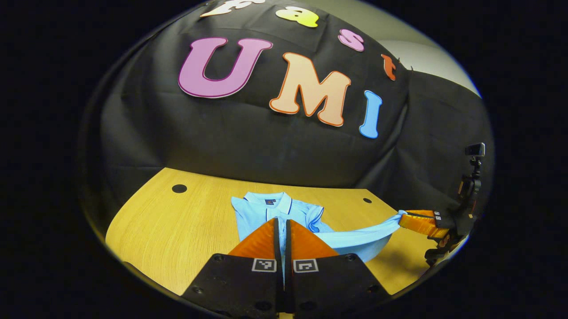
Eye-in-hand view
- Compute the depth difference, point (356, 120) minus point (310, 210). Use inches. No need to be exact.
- 6 inches.
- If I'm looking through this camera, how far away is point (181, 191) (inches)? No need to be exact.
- 15 inches.
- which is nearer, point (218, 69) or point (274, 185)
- Point (218, 69).
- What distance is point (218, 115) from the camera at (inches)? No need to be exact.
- 17 inches.
